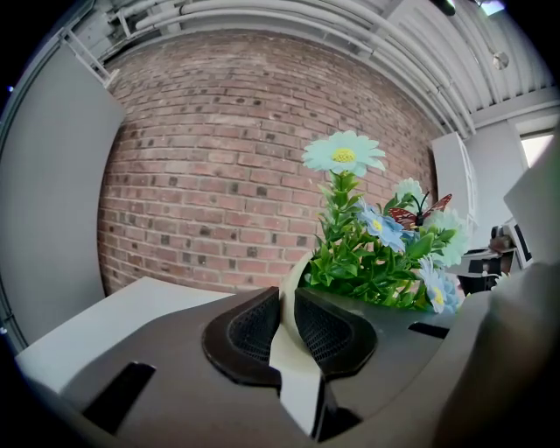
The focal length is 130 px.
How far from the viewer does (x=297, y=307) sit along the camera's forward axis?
9.1cm

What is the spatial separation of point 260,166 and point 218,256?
1.252 feet

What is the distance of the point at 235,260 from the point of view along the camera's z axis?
0.48 metres

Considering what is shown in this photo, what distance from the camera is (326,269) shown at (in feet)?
0.38

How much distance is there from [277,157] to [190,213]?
403 mm

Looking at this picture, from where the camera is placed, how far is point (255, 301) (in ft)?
0.24

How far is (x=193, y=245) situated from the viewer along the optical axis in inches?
17.57

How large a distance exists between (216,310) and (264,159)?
52.0 centimetres

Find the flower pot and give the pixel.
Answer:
[296,278]

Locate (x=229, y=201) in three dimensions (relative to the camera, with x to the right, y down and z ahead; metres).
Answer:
(-0.197, -0.081, 0.467)

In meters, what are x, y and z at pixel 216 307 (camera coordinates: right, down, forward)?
(-0.037, 0.047, 0.062)

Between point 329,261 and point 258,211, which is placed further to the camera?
point 258,211

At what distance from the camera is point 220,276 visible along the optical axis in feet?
1.54

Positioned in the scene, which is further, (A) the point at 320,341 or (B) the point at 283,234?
(B) the point at 283,234

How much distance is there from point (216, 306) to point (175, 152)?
2.067ft

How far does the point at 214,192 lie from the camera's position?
1.496 feet

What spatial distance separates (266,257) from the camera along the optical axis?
50.1 cm

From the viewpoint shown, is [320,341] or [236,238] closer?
[320,341]
